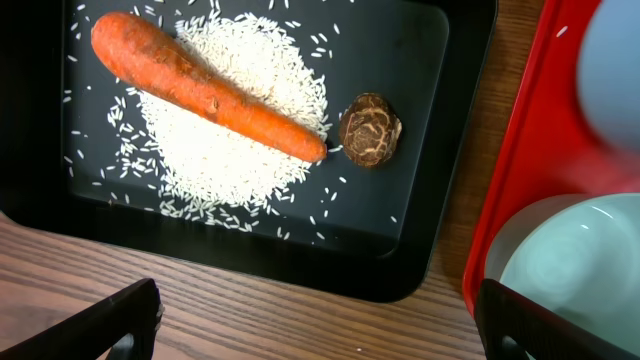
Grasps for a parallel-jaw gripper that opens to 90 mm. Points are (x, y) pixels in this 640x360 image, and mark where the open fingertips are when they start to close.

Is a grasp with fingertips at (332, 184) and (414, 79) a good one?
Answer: Yes

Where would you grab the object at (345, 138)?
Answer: [[333, 163], [403, 95]]

